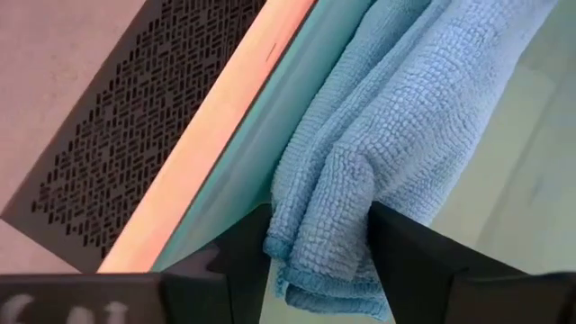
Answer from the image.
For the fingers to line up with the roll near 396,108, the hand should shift 2.5 cm right.
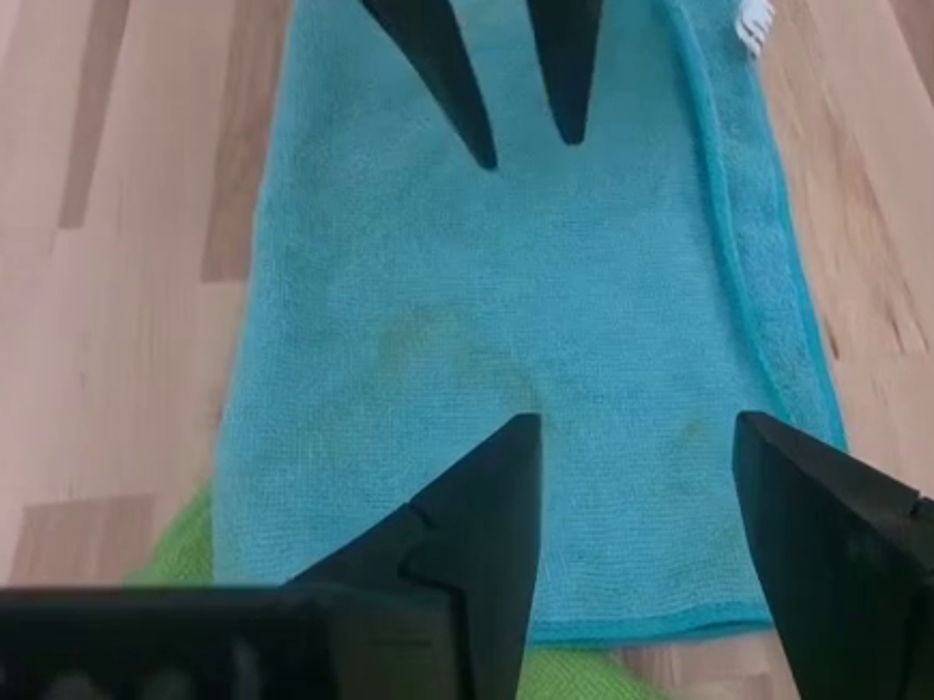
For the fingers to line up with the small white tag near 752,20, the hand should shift 7.3 cm right.
